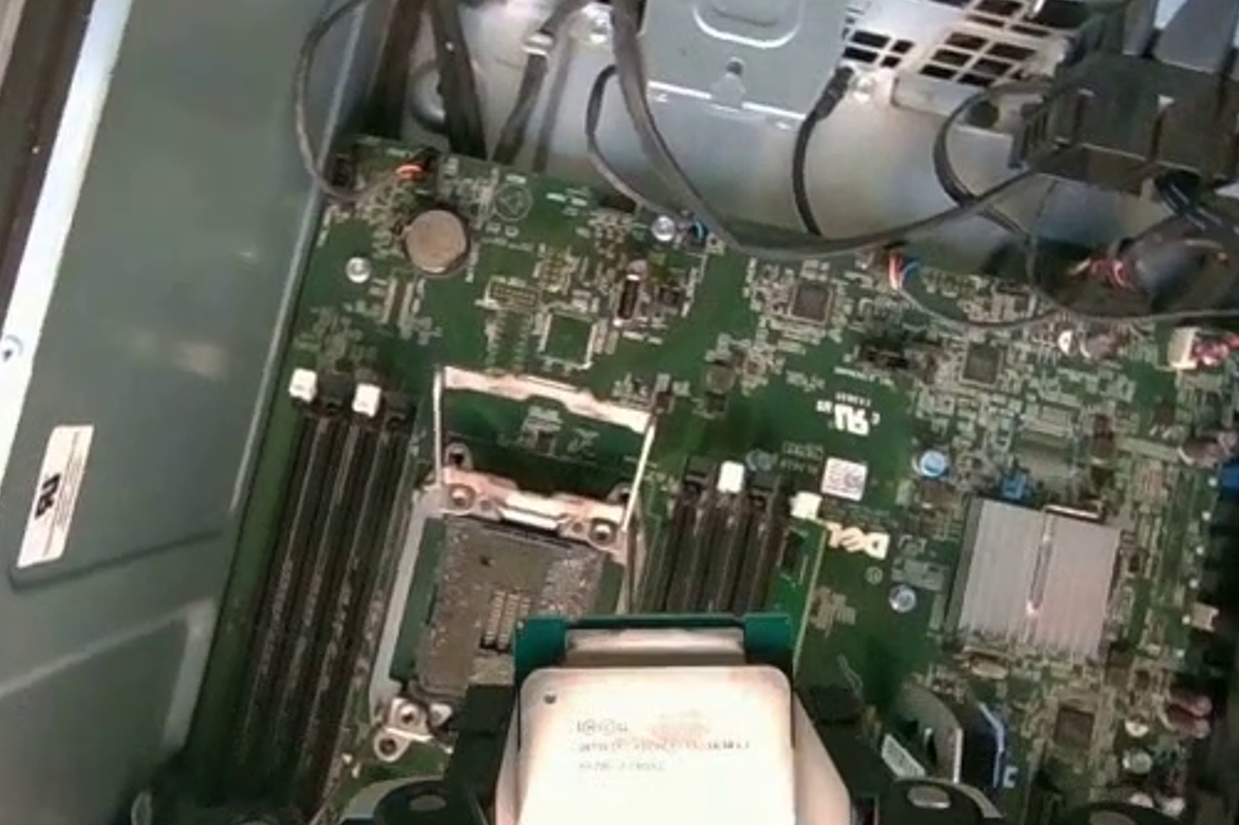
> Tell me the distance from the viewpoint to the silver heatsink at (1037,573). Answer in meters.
0.302 meters.
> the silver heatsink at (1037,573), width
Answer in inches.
1.8 inches.
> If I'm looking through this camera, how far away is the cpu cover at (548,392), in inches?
12.5 inches.
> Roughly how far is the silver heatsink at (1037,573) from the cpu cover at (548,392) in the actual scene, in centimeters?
16.2 centimeters.
